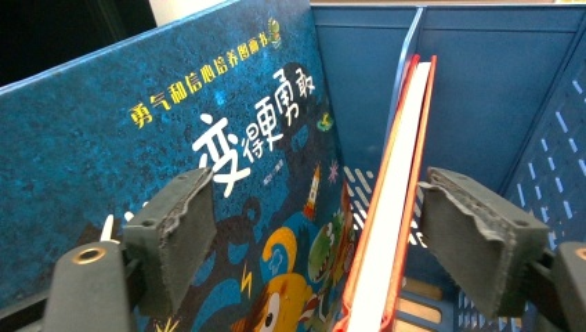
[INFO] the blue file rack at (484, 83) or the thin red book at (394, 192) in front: The thin red book.
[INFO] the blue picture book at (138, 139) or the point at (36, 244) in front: The point at (36, 244).
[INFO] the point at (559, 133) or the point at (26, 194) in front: The point at (26, 194).
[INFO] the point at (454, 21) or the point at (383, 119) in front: The point at (454, 21).
